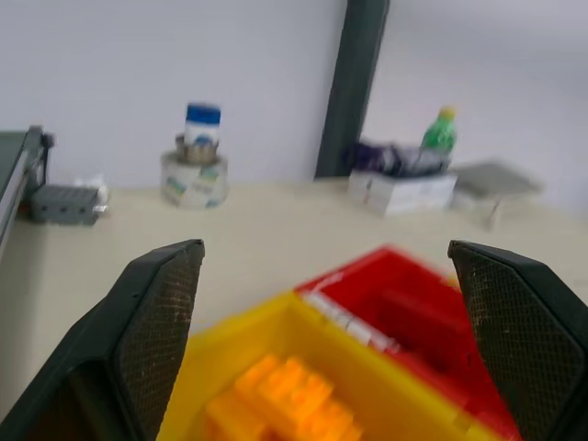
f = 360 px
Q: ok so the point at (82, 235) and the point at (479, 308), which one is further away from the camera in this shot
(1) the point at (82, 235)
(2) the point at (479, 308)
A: 1
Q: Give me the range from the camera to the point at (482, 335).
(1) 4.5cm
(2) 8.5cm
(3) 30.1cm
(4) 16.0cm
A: 2
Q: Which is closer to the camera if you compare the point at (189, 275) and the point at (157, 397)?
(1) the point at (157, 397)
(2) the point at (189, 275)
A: 1
